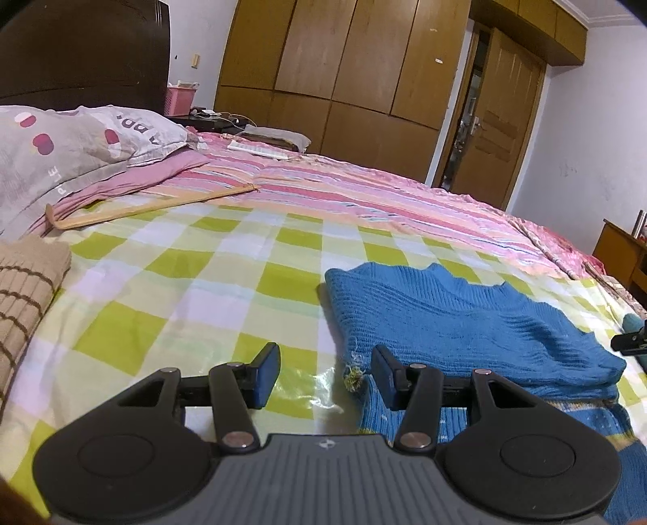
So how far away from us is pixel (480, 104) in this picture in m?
2.06 metres
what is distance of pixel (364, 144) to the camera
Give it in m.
1.98 metres
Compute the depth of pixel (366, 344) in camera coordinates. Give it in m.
0.19 metres
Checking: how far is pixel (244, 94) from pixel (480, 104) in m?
1.97 metres
